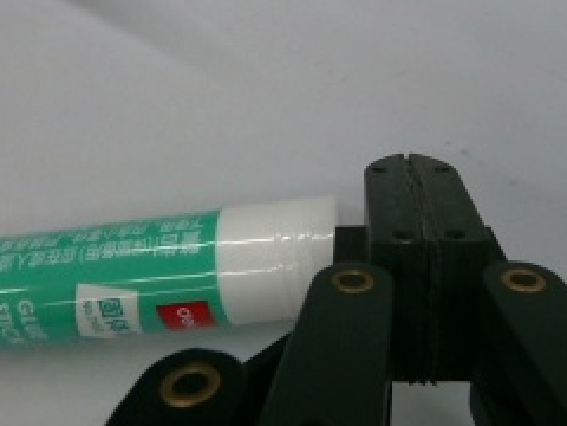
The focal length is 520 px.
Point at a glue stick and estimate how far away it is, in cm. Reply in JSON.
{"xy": [211, 268], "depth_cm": 10.3}
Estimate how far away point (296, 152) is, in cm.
14.2
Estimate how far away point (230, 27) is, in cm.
16.5
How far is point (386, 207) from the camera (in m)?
0.086
